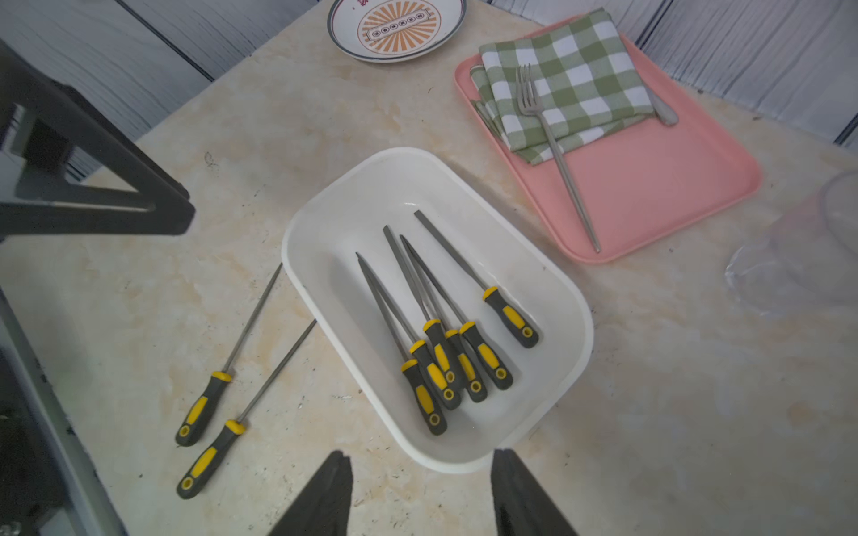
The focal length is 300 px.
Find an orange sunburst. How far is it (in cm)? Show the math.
Location: (403, 23)
Edges: (359, 27), (439, 27)
Size in pixels = 439 - 359 = 80 px
Physical size ≈ 12.3 cm
Depth = focal length × physical size / size in pixels = 300 × 12.3 / 80 = 46.1 cm
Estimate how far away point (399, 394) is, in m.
0.254
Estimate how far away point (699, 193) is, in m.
0.299
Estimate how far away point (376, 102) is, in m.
0.399
